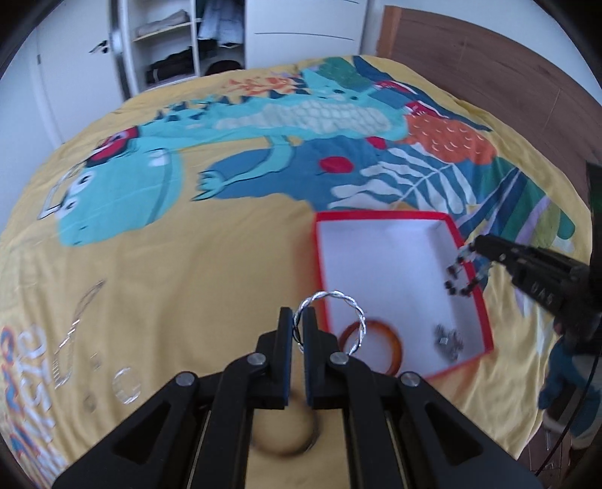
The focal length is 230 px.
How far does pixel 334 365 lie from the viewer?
0.241 feet

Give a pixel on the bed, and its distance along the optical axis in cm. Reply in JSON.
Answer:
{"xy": [233, 263], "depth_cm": 26.9}

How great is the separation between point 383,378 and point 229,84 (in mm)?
974

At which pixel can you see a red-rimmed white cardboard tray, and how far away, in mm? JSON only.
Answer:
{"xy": [391, 263], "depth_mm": 282}

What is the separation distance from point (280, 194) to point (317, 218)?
90mm

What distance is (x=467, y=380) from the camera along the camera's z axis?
19.6cm

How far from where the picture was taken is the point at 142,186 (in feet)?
1.12

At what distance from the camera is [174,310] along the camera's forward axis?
0.762 ft

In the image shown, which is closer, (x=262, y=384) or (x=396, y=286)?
(x=262, y=384)

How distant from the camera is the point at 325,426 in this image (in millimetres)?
178

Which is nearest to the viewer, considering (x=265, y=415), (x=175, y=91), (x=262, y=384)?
(x=262, y=384)

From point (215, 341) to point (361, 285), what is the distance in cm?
17.7

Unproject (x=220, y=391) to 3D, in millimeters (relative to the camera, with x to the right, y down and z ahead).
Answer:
(-23, 41, 56)

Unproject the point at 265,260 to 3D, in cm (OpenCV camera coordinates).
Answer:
(-3.8, 0.8, 27.4)

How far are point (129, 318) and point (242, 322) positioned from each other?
0.15m

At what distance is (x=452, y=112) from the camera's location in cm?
48.0

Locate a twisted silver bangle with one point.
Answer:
(339, 301)

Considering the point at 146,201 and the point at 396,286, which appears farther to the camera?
the point at 146,201

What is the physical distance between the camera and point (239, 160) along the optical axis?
38.0 cm

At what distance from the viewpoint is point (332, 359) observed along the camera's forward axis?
0.252 ft
